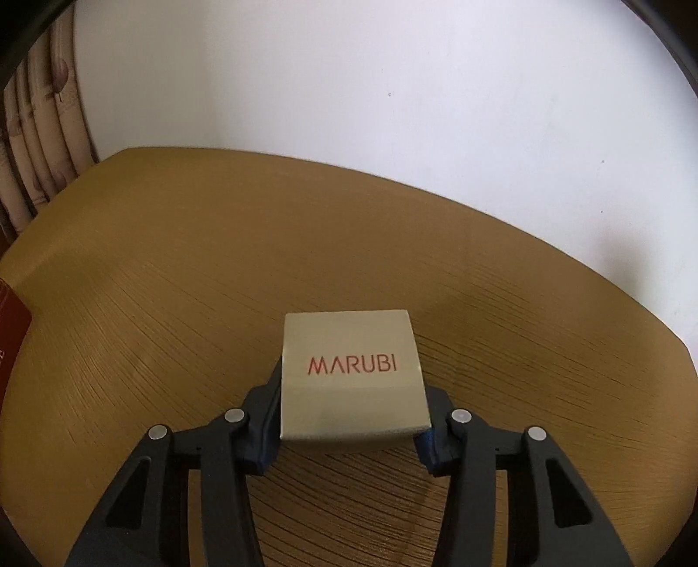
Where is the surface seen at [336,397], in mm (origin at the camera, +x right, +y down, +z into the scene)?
(-4, 31, 78)

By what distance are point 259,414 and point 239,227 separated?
163 millimetres

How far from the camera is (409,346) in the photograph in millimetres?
91

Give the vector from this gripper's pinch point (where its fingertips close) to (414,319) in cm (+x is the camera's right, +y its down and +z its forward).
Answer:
(3.8, -2.3, 2.6)

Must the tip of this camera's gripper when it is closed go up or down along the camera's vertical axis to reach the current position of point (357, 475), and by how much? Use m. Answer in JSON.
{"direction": "down", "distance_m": 0.044}

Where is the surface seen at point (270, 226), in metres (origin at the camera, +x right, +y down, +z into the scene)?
(-0.061, -0.055, 0.200)

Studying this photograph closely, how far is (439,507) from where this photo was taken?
0.090 metres

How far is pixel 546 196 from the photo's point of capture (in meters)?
0.210

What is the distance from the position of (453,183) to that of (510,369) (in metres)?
0.203

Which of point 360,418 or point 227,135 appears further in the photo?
point 227,135

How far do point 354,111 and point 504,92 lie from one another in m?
0.154

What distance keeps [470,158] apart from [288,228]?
0.628 feet

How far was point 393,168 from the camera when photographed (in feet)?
0.885

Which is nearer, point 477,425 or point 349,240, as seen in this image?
point 477,425

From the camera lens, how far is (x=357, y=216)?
215 mm

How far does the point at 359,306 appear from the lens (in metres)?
0.158

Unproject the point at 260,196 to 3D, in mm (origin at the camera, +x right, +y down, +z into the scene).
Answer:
(-81, -92, 228)

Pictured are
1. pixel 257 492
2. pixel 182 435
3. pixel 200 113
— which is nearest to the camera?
pixel 182 435

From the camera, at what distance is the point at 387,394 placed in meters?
0.079

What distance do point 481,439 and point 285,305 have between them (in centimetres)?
12.4

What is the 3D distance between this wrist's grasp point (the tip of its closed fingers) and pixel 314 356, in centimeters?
4.7

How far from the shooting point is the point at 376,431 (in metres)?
0.072

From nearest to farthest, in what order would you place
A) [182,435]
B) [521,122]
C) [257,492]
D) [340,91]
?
[182,435] → [257,492] → [521,122] → [340,91]

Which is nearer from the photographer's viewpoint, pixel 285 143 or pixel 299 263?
pixel 299 263

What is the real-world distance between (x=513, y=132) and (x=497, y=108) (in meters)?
0.028

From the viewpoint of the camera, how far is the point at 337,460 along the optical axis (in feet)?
0.345

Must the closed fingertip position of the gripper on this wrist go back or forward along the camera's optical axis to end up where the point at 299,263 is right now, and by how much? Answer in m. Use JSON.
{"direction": "forward", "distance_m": 0.047}
